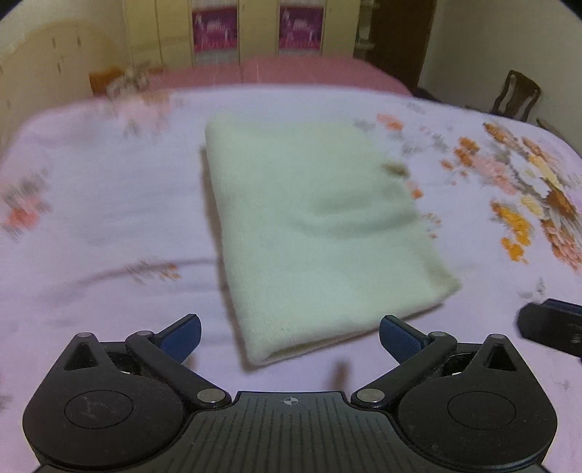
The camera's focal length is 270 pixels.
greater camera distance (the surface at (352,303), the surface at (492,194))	the surface at (492,194)
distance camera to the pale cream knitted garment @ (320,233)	21.0 cm
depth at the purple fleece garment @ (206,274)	not in the image
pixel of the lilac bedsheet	(109,204)
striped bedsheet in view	NO
